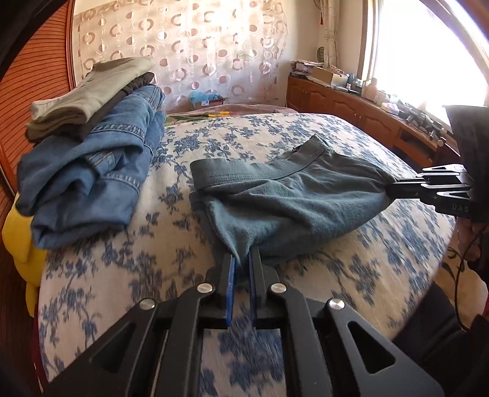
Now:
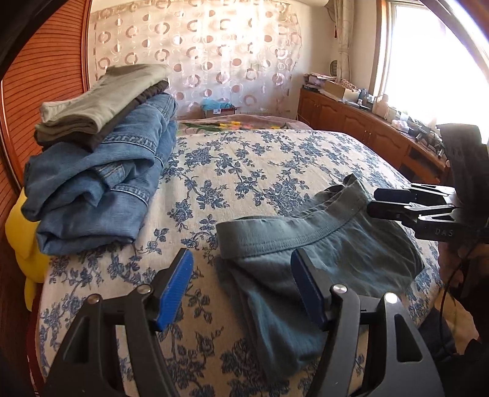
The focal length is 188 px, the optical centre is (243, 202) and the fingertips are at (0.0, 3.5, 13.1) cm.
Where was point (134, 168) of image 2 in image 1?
[123, 155]
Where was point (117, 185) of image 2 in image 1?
[108, 173]
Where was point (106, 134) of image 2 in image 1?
[95, 124]
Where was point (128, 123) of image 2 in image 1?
[116, 113]
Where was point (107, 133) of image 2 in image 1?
[96, 124]
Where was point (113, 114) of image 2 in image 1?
[100, 104]
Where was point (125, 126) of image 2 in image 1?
[113, 116]
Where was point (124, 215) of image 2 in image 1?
[115, 202]
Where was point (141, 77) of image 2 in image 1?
[127, 69]
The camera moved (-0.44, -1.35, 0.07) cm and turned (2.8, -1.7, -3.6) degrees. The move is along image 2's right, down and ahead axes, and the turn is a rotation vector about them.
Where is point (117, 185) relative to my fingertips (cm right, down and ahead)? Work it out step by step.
Same point in image 1: (108, 173)
Lens distortion: too large to triangulate
Depth by eye ≈ 16.9 cm
Right of the camera ≈ -13.5 cm
Down from the camera ≈ -1.9 cm
Offset = (right, down, depth) - fingertips = (-13.5, -1.9, 16.9) - (0.0, 3.5, 13.1) = (-13.5, -5.4, 3.8) cm
Between the fingers? no
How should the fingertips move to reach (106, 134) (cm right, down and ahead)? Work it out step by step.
Same point in image 1: (95, 124)
Lens distortion: too large to triangulate
Depth by eye ≈ 13.9 cm
Right of the camera ≈ -13.3 cm
Down from the camera ≈ -6.7 cm
Offset = (right, down, depth) - fingertips = (-13.3, -6.7, 13.9) - (0.0, 3.5, 13.1) = (-13.3, -10.2, 0.8) cm
Between the fingers? no
